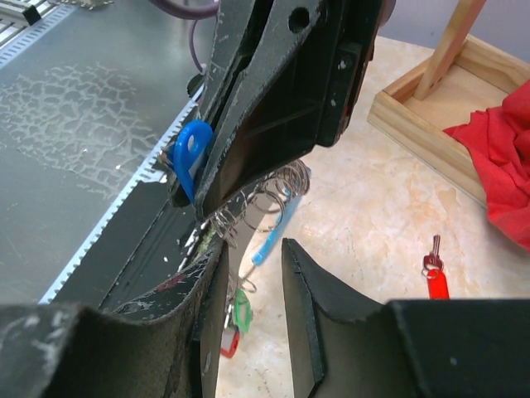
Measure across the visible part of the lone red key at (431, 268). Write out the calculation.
True span ≈ 2.6 cm
Endpoints: (423, 270), (443, 266)
Apparent span = sqrt((443 - 423)^2 + (270 - 266)^2) = 20 px
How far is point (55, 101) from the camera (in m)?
0.514
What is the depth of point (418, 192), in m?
0.442
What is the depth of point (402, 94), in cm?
49.2
